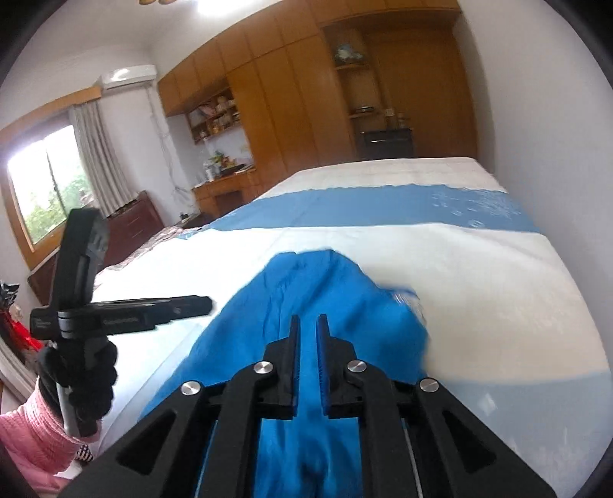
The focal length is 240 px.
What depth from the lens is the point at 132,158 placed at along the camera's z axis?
2.055 metres

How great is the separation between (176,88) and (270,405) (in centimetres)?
338.6

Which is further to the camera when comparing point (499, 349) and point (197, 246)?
point (197, 246)

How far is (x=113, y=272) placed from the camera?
83.1 centimetres

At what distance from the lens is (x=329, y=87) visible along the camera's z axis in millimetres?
1713

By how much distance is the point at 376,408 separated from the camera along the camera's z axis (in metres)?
0.060

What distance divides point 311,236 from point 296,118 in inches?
76.90

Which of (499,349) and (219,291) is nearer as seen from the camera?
(499,349)

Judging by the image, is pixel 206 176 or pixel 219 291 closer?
pixel 219 291

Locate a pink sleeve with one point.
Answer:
(30, 440)

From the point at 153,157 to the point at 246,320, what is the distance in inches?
122.83

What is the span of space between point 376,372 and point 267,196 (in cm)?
101.5

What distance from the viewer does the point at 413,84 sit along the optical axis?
6.116 feet

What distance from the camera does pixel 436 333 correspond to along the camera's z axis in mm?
245

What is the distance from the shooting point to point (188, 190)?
9.431ft

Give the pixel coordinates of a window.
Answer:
(41, 184)

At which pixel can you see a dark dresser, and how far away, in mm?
[130, 226], 2057 mm

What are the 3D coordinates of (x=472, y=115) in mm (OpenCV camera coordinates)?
(1879, -1642, 1795)

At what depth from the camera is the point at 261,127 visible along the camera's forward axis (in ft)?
7.057

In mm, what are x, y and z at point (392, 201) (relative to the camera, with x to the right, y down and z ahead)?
(240, -163, 618)
